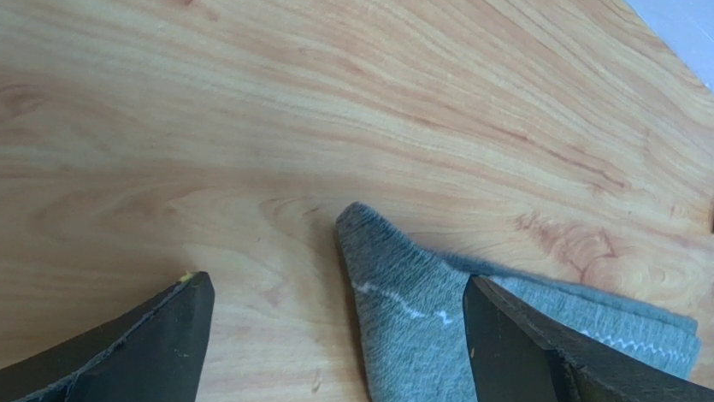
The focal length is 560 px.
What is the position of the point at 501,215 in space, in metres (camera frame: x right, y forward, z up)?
(0.065, 0.254, -0.007)

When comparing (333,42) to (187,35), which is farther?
(333,42)

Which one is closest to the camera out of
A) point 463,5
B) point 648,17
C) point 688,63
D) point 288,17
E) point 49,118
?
point 49,118

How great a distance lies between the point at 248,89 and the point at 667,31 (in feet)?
0.97

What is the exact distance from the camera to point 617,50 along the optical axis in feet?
1.03

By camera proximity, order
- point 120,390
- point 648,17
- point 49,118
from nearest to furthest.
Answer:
1. point 120,390
2. point 49,118
3. point 648,17

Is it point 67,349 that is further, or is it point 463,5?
point 463,5

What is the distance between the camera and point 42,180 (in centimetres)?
12.0

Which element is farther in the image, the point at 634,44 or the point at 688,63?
the point at 688,63

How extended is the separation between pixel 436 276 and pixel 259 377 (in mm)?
63

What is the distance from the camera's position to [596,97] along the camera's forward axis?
0.30m

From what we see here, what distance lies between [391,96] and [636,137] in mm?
223

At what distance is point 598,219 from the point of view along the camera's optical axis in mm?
328

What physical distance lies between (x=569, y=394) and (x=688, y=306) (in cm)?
48.5

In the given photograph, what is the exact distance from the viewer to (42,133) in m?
0.12

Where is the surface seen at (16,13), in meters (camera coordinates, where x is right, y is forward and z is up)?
(-0.071, 0.113, 0.039)

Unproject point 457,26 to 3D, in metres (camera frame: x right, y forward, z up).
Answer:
(0.037, 0.213, 0.066)

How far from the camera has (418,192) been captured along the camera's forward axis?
0.691 ft

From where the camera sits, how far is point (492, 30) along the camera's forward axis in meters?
0.23

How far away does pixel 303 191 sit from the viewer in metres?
0.17

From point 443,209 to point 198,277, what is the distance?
11.3cm

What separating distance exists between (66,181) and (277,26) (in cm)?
7.1

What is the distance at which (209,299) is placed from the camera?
147mm
